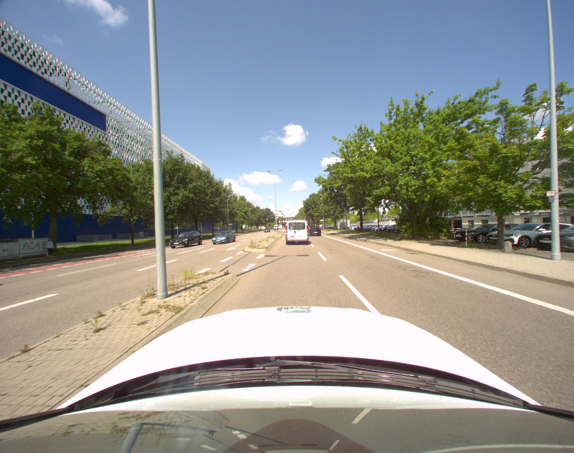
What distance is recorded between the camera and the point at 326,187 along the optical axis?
30.5 metres

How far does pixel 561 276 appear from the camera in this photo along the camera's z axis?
5624mm

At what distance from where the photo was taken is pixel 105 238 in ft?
128

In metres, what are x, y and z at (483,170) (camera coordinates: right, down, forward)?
(8.79, -2.46, 9.82)

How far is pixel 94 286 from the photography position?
6432 millimetres

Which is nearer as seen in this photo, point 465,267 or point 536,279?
point 536,279

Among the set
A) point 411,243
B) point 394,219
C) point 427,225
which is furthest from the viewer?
point 394,219

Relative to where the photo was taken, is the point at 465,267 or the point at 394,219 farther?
the point at 394,219

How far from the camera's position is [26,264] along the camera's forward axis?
15.0 metres

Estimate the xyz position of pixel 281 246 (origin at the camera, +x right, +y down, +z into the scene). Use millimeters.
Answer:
(-730, 1568, 16063)

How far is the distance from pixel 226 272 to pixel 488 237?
15908 mm

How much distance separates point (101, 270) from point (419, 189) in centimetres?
2262

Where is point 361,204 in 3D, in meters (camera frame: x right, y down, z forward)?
(7.92, -2.27, 24.28)

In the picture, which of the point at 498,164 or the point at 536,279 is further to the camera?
the point at 498,164

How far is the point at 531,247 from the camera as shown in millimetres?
10574

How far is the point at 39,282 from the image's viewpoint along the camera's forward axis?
25.5 ft

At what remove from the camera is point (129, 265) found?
34.9 feet

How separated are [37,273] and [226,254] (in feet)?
28.6

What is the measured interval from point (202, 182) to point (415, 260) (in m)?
41.6

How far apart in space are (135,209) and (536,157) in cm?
4063

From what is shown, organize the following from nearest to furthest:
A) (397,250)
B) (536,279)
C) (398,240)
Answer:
(536,279)
(397,250)
(398,240)

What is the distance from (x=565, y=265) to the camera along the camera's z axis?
6.51 metres

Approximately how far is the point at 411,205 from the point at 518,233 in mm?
8399
